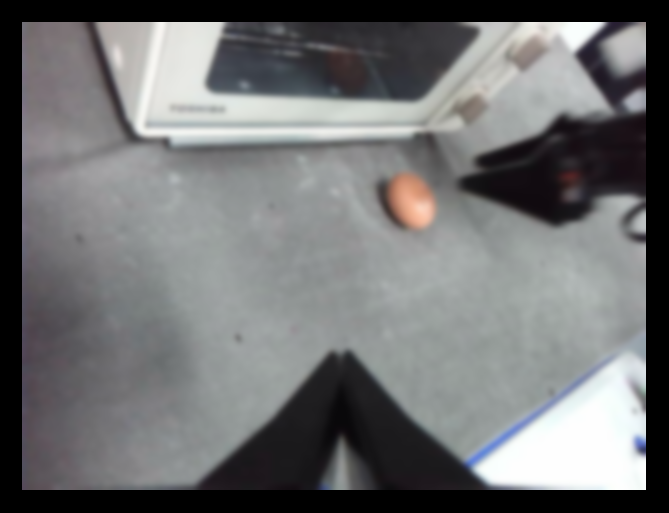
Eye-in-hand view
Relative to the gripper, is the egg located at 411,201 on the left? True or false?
False.
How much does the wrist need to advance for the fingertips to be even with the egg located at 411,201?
About 32.5 cm.
